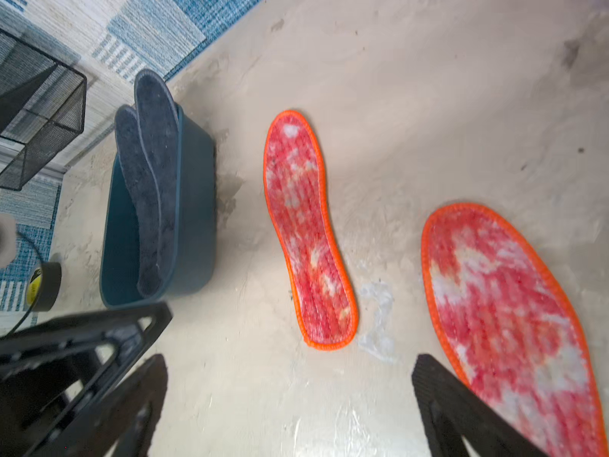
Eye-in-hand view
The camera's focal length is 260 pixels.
Between point [389, 369] and point [114, 422], which is nearer the lens?
Point [114, 422].
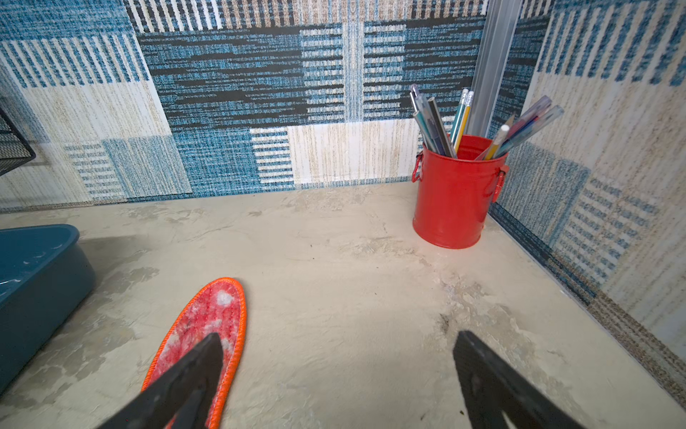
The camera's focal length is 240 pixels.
Between point [372, 183] and point [227, 344], which is nearer the lens?
Point [227, 344].
